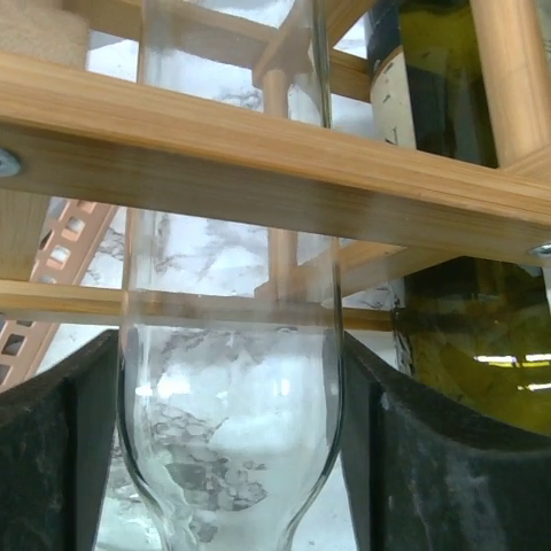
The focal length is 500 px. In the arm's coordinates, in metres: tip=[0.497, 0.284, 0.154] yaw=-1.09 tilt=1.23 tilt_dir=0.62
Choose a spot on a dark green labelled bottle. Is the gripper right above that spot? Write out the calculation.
Dark green labelled bottle: at (503, 357)
Spot straight below the gripper: (228, 341)
Gap right in the picture ≈ 0.077 m
Gap up in the picture ≈ -0.006 m
Picture right, in the arm's axes = (cos(yaw), sin(yaw)) = (cos(-1.09), sin(-1.09)) = (0.462, -0.887)
Picture up, in the arm's axes = (-sin(yaw), cos(yaw)) = (0.887, 0.462)
Move = gap right · picture right + gap up · picture up = 0.077 · (0.462, -0.887) + (-0.006) · (0.887, 0.462) = (0.030, -0.071) m
Goal = tip + move = (0.497, 0.284) + (0.030, -0.071) = (0.527, 0.213) m
Length of the move = √(0.030² + (-0.071)²) = 0.077 m
Lined up (within 0.02 m)? 0.077 ≥ 0.02, so no
